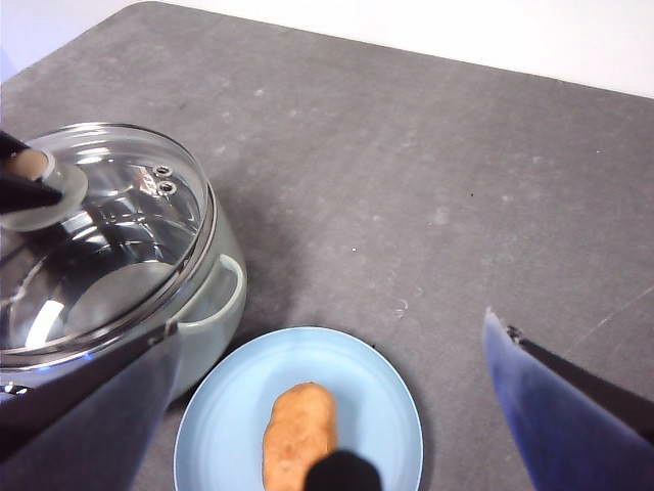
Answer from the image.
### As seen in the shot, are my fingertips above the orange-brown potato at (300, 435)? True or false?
True.

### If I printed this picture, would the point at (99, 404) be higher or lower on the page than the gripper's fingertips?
The point at (99, 404) is lower in the picture.

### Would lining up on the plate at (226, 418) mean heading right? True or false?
False.

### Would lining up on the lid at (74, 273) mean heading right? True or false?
False.

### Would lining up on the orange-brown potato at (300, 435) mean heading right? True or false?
False.

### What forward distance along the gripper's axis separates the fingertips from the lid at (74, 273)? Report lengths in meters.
0.317 m along the approach axis.

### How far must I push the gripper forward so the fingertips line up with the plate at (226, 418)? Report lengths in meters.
It's 0.205 m.

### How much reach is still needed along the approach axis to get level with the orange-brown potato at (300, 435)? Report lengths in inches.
6.0 in from the fingertips.

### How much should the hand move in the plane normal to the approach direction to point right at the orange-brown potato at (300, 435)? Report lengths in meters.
Move the gripper 0.025 m to the left and 0.183 m down.

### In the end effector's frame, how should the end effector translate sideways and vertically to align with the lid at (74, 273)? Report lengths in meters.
The in-plane displacement from the gripper axis to the lid at (74, 273) amounts to 0.267 m to the left and 0.128 m down.

